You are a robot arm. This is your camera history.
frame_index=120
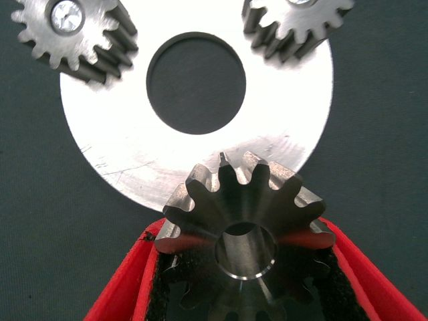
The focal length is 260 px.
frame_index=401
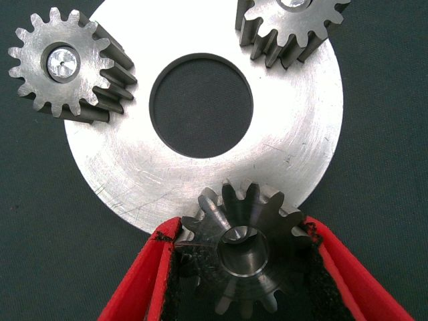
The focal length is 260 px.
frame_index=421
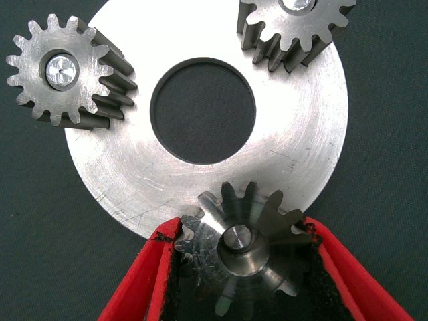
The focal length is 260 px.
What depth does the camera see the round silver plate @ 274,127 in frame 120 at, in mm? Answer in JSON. {"result_mm": 135}
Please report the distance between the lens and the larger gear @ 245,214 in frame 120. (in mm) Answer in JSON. {"result_mm": 70}
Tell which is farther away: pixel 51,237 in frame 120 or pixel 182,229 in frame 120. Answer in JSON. {"result": "pixel 51,237 in frame 120"}
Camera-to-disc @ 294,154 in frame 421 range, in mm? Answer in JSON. {"result_mm": 126}
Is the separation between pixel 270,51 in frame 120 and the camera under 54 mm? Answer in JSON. {"result": false}
